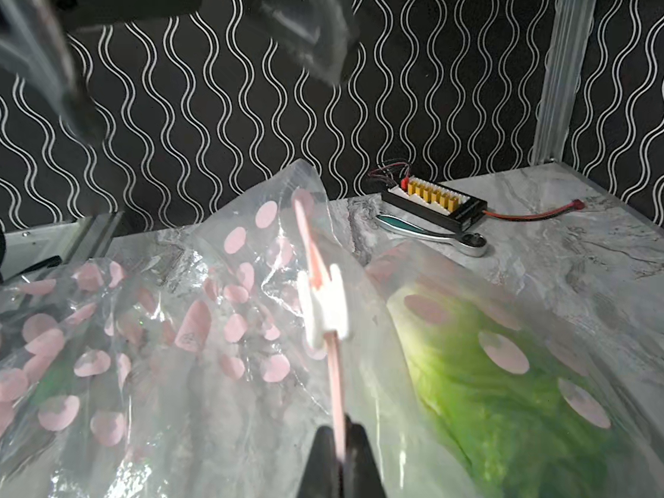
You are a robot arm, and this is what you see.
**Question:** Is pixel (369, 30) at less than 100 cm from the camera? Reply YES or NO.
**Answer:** YES

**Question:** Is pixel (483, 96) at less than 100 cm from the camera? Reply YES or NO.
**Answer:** YES

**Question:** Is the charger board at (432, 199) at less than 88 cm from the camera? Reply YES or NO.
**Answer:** YES

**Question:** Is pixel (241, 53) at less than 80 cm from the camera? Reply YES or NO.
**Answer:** YES

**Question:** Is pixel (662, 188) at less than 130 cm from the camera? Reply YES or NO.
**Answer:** YES

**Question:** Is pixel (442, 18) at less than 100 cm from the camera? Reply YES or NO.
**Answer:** YES

